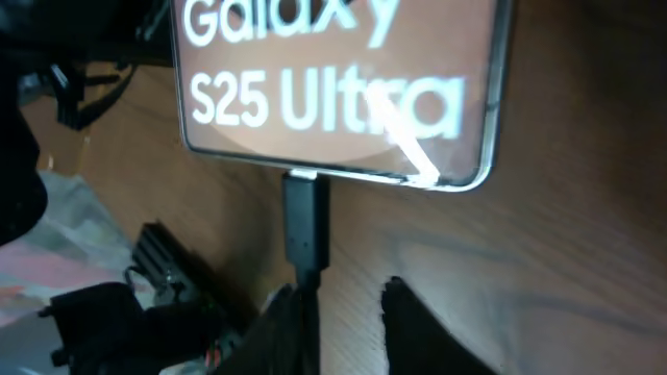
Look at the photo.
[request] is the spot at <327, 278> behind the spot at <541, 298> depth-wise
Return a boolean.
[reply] true
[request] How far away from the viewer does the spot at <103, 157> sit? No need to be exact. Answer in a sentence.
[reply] Its depth is about 660 mm.
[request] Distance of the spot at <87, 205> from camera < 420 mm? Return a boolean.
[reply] false
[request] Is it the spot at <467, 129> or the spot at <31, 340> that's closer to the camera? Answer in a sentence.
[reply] It looks like the spot at <467, 129> is nearer.
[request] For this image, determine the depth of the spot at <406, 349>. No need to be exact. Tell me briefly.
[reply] Approximately 61 mm.
